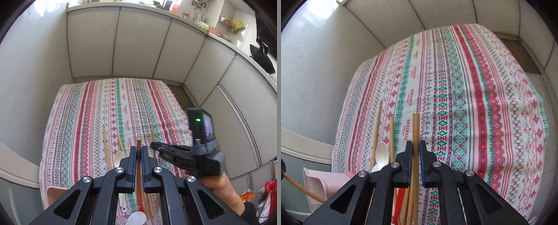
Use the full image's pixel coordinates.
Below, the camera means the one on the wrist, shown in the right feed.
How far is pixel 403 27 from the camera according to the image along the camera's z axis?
22.77 inches

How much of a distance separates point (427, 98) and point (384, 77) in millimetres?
163

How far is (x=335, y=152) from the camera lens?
0.919 ft

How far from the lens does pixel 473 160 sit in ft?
0.432

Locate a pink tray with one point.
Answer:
(324, 183)

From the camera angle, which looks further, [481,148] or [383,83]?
[383,83]

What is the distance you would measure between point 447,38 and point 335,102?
1.872ft

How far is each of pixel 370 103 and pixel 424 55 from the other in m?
0.198

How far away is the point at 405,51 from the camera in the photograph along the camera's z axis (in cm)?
29.5

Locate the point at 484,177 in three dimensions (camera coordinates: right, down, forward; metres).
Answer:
(0.101, 0.091, 0.115)

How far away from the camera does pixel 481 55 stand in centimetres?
17.9

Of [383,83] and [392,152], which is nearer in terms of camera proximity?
[392,152]

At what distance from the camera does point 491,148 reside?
126mm

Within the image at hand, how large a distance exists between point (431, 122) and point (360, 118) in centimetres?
20.4

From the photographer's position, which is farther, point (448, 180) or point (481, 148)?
point (481, 148)

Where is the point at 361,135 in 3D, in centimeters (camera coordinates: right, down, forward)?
(-14.4, 4.9, 25.1)

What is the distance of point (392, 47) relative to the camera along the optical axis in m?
0.340

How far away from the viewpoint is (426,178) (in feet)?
0.223

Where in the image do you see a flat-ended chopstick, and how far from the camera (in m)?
(415, 131), 0.125 m
